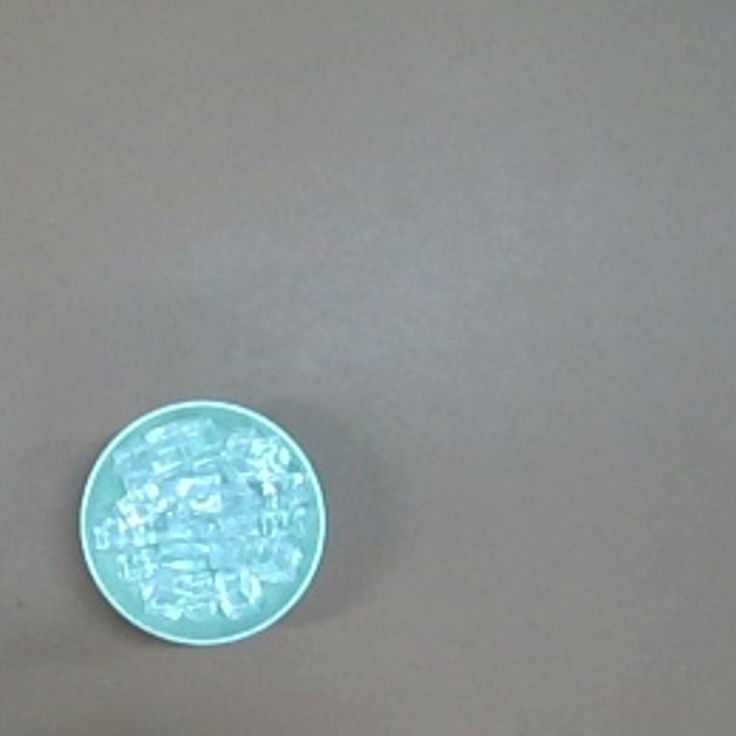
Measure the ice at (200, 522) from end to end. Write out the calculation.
True span ≈ 11.5 cm
Opposite edges: (200, 417), (200, 621)
Apparent span = 621 - 417 = 204 px
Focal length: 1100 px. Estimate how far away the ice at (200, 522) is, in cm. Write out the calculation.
Distance from the camera = focal length · true span / apparent span = 1100 · 11.5 / 204 = 62.0 cm
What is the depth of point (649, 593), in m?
0.66
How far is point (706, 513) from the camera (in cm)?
66.1
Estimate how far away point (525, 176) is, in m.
0.65
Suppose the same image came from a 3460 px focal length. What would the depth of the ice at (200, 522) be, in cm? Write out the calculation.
Distance from the camera = focal length · true span / apparent span = 3460 · 11.5 / 204 = 195.0 cm
